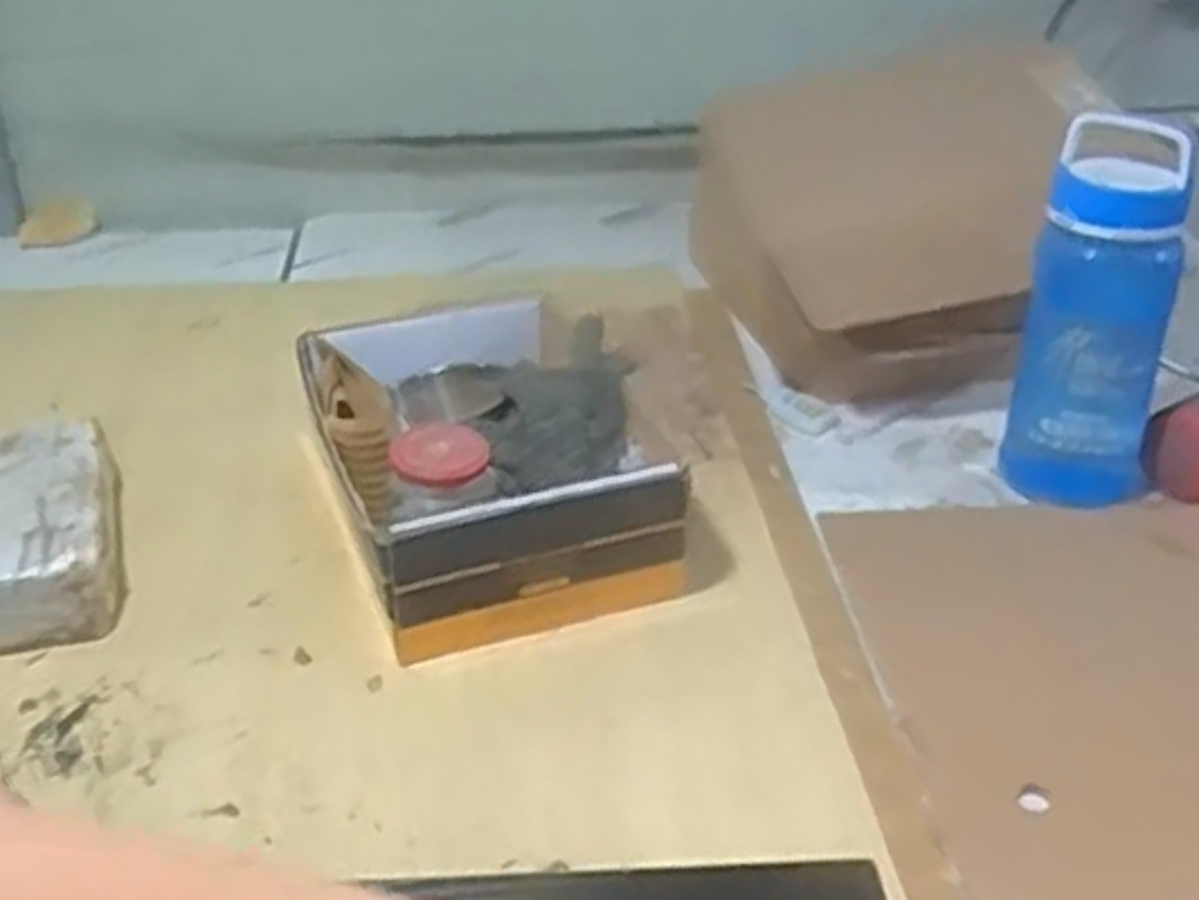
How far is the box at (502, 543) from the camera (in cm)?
97.4
